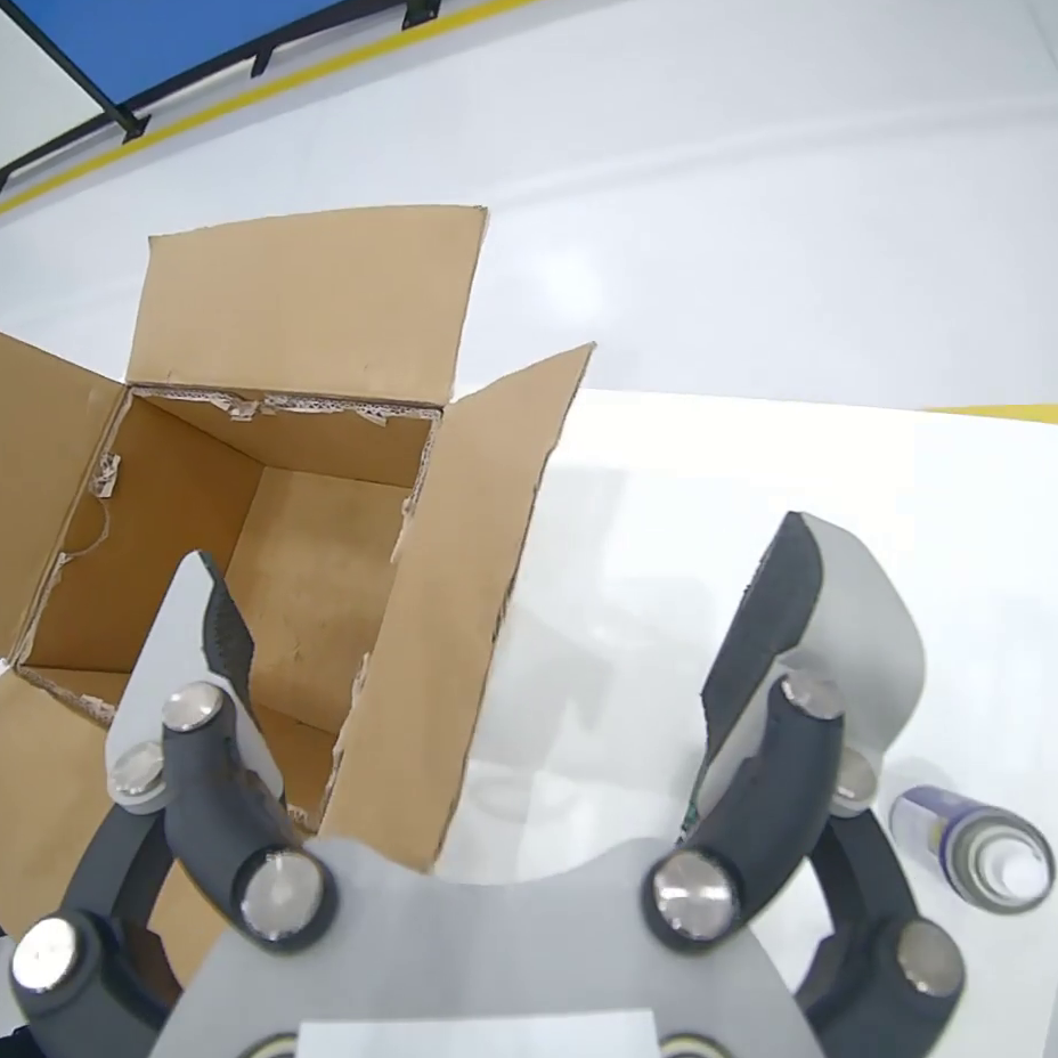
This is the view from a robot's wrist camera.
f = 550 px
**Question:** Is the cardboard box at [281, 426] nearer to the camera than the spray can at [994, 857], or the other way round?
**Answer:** the spray can

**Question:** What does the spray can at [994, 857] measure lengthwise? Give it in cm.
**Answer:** around 8 centimeters

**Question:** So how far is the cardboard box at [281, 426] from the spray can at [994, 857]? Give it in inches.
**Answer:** around 19 inches

